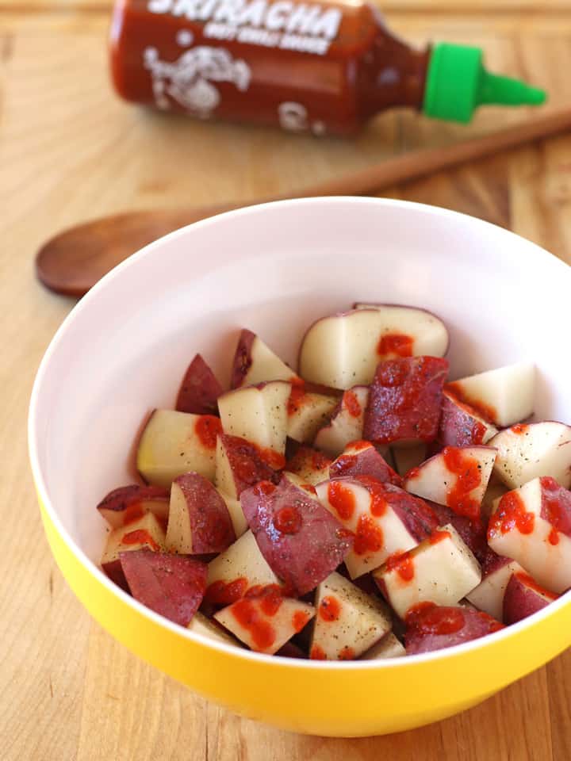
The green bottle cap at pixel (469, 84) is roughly 30 millimeters across.
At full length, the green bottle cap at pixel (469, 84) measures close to 48 millimeters.
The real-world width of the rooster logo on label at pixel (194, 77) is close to 40 millimeters.
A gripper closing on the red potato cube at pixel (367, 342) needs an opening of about 42 millimeters.
